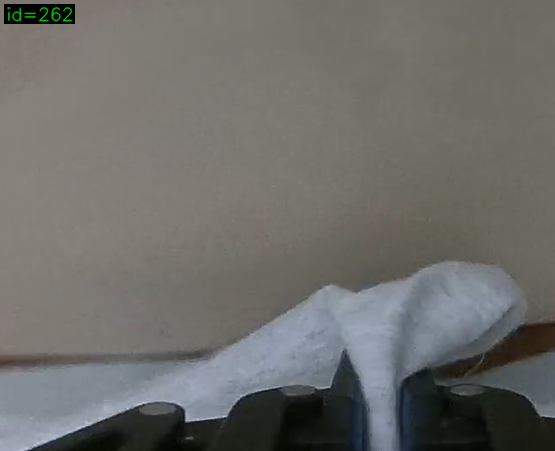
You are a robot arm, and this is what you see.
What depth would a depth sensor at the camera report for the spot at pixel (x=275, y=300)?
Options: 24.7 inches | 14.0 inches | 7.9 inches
7.9 inches
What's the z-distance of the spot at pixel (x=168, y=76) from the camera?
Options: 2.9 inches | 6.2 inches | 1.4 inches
6.2 inches
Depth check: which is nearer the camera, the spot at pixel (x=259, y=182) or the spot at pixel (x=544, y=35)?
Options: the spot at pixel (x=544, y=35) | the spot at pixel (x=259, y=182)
the spot at pixel (x=544, y=35)
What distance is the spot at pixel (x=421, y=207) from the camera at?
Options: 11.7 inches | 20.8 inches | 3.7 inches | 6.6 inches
6.6 inches
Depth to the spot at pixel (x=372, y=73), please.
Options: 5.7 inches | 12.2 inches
5.7 inches
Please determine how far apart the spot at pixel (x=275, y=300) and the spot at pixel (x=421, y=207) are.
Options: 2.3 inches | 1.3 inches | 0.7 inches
2.3 inches
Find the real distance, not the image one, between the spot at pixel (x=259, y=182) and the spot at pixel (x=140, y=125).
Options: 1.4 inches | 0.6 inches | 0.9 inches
1.4 inches
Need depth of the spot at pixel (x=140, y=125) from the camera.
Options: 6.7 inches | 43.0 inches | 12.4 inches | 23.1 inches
6.7 inches
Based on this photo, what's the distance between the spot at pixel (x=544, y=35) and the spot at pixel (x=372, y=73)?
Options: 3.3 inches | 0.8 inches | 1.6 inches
1.6 inches
